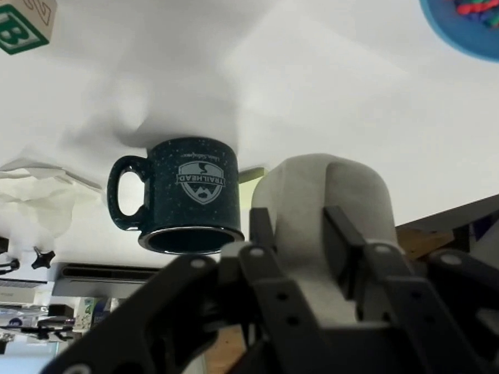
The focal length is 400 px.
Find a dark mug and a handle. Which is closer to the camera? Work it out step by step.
Dark mug: at (185, 220), depth ≈ 34.9 cm
Handle: at (131, 163), depth ≈ 39.1 cm
Compare the depths: 34.9 < 39.1
Closer: dark mug
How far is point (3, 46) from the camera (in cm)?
23.4
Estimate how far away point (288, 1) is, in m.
0.248
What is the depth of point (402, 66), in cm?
31.2
